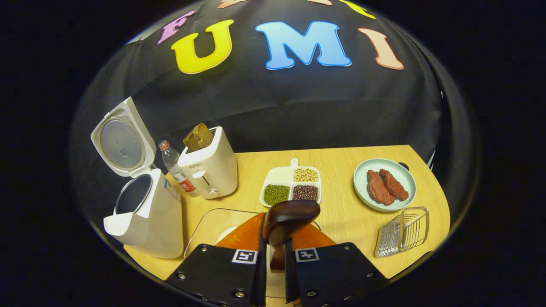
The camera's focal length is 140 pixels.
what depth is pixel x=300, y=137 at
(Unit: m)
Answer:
About 0.560 meters.
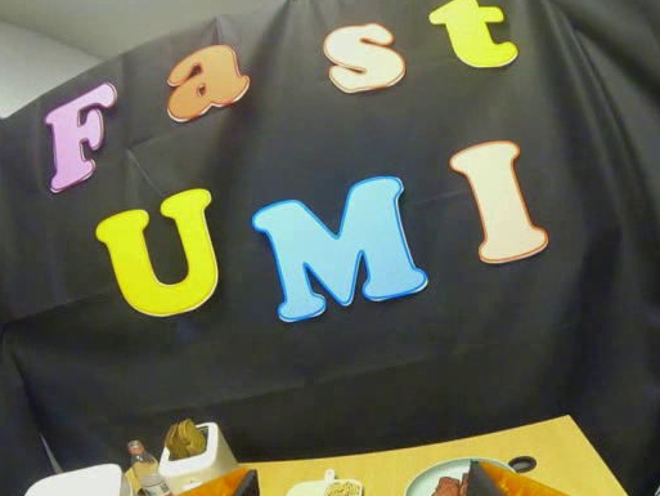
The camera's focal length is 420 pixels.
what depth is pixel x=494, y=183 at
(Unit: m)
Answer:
About 0.859 meters.
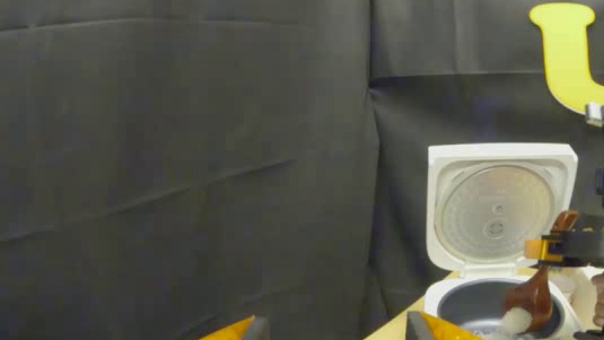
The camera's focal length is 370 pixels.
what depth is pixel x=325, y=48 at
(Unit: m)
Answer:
About 1.016 meters.
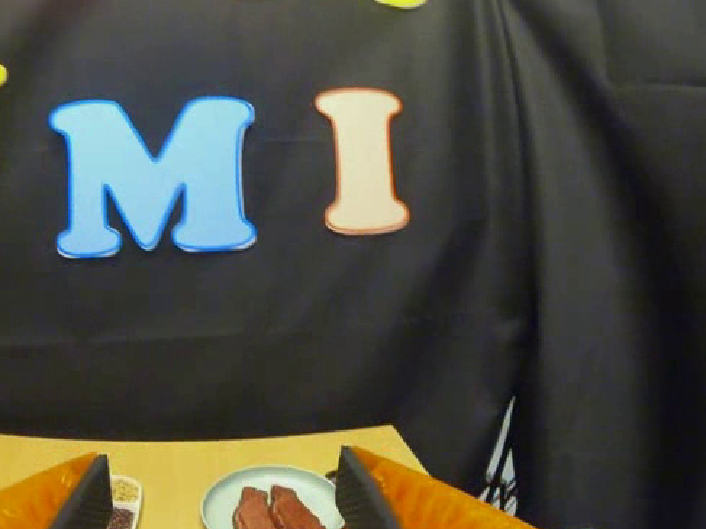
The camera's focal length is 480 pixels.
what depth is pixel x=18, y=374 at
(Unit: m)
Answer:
About 0.638 meters.
